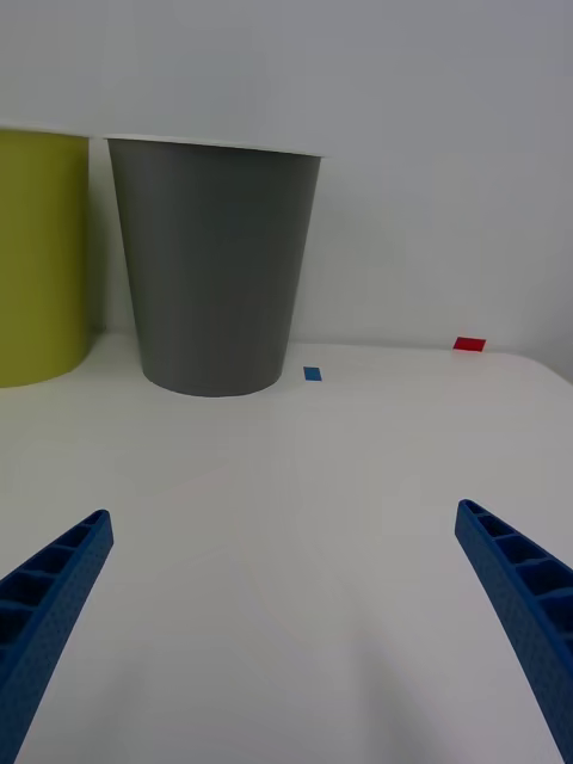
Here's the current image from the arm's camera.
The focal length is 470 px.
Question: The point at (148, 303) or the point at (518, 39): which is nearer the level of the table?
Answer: point at (148, 303)

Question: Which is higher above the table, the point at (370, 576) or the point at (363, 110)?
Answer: point at (363, 110)

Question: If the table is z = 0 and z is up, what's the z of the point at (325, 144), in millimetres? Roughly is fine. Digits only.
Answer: 244

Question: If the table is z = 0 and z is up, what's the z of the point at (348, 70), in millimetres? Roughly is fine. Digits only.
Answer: 317

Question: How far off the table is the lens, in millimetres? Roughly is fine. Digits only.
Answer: 218

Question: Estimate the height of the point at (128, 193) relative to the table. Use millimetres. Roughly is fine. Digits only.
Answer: 184

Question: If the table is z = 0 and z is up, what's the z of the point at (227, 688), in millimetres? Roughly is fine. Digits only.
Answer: 0

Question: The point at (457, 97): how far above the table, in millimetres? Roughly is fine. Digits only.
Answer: 305

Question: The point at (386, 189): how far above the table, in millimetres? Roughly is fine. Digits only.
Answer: 202

